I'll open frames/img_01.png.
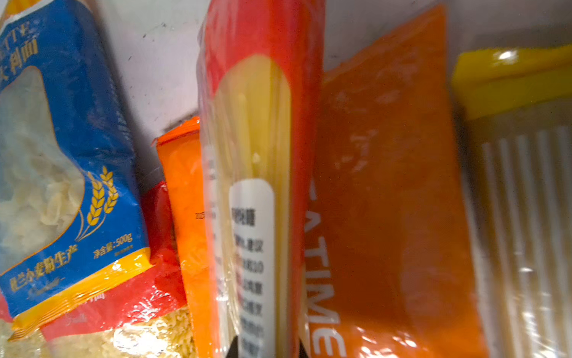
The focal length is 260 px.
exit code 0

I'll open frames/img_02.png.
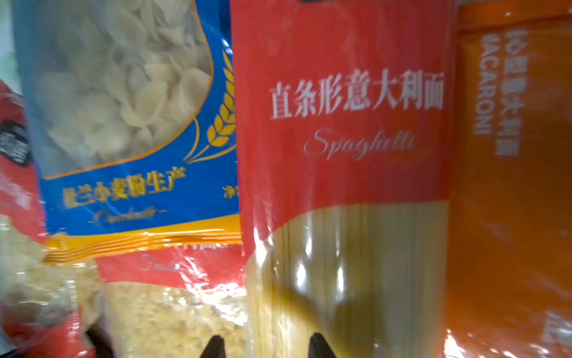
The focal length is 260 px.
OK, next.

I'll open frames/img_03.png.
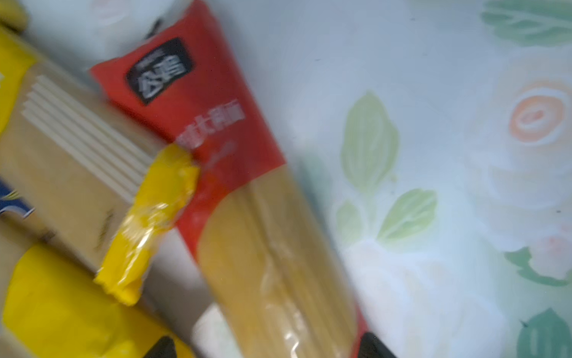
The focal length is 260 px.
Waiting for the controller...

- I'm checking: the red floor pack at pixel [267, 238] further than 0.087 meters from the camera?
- yep
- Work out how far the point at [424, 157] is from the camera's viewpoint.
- 0.155 meters
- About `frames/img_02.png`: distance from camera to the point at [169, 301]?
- 0.144 meters
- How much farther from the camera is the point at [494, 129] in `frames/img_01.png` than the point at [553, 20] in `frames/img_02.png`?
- 0.021 meters
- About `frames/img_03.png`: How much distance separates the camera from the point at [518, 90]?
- 0.148 meters
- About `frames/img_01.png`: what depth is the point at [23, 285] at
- 0.183 meters
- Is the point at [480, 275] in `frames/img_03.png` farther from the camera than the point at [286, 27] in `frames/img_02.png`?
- yep
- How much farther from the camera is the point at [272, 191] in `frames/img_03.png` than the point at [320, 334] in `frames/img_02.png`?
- 0.056 meters
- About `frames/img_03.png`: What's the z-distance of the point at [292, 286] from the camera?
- 0.132 meters
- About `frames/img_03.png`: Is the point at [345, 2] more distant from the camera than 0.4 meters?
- nope
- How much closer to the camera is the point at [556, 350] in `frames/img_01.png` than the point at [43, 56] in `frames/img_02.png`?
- 0.032 meters
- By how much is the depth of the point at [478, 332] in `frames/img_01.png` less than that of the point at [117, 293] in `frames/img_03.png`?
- 0.028 meters
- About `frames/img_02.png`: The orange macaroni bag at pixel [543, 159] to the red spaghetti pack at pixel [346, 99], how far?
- 0.072 meters
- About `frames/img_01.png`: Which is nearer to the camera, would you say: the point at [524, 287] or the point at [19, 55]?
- the point at [524, 287]
